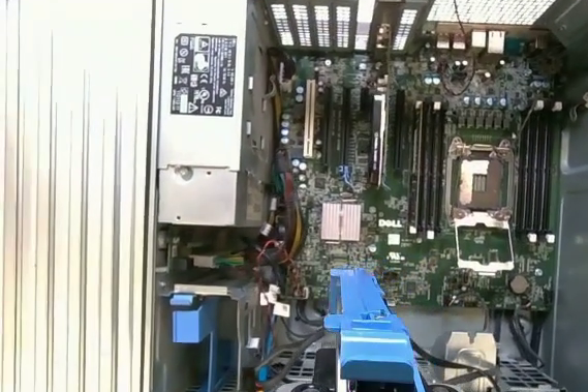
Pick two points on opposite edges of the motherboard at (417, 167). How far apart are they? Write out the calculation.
Real span ≈ 28.9 cm
Edge pixels: (413, 304), (422, 51)
Apparent span = sqrt((422 - 413)^2 + (304 - 51)^2) = 253 px
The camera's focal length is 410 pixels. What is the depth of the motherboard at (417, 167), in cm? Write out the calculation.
Depth = focal length * real span / apparent span = 410 * 28.9 / 253 = 46.8 cm
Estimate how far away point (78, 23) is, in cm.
48.4
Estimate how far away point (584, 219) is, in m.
0.416
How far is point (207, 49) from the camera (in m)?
0.318
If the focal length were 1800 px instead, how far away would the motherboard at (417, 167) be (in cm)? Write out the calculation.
Depth = focal length * real span / apparent span = 1800 * 28.9 / 253 = 205.6 cm
